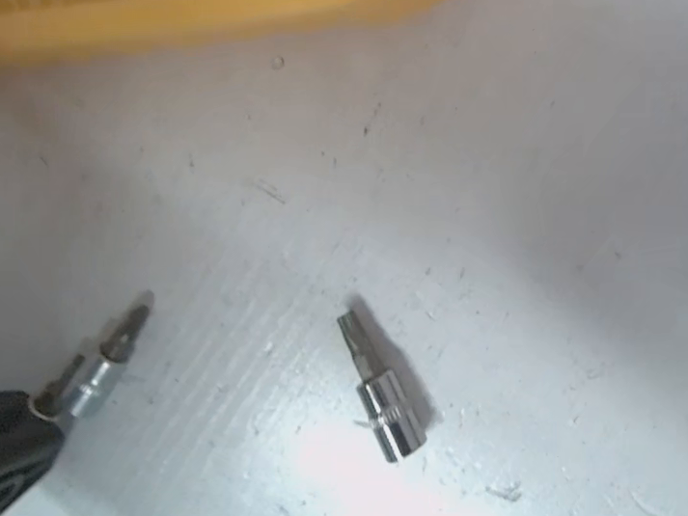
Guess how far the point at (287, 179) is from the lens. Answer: 6.9 in
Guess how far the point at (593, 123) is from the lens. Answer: 6.1 in
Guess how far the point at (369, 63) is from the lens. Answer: 6.5 in
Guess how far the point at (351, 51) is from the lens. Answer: 6.6 in
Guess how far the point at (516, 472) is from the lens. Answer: 6.7 in
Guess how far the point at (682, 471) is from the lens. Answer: 6.4 in
